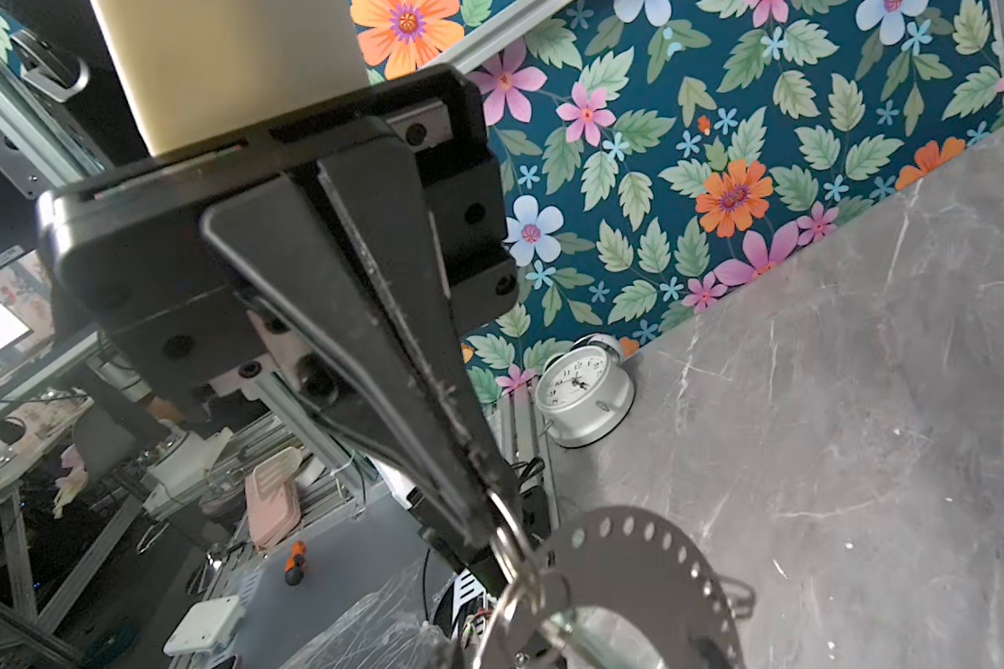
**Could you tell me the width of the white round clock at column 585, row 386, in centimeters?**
~10.9 centimetres

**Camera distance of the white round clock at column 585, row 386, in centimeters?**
~66.3 centimetres

